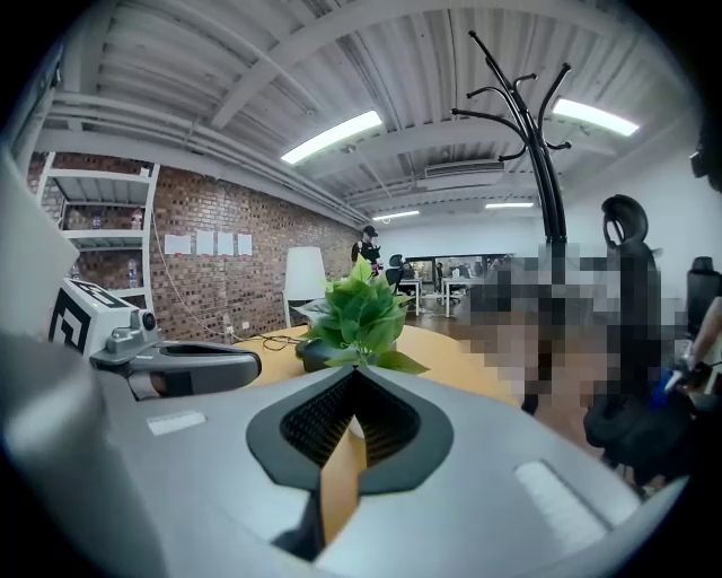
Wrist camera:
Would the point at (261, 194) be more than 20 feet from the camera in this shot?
no
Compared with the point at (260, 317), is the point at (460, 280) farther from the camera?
yes
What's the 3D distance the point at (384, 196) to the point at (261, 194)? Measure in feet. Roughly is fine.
9 feet
